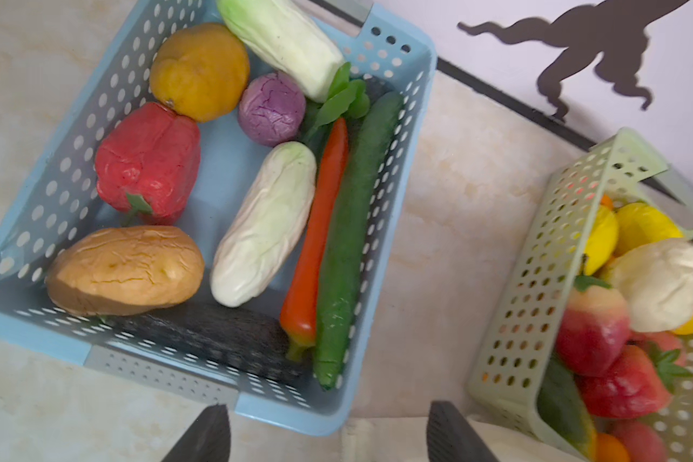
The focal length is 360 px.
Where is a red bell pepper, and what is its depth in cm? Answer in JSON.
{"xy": [148, 155], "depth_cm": 23.8}
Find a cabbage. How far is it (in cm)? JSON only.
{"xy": [263, 18], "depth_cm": 27.9}
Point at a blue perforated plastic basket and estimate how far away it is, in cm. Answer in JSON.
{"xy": [58, 209], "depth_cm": 22.1}
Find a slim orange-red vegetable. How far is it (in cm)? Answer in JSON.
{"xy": [300, 301], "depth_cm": 24.9}
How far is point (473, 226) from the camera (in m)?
0.376
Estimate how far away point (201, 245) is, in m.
0.289
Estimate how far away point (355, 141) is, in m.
0.290
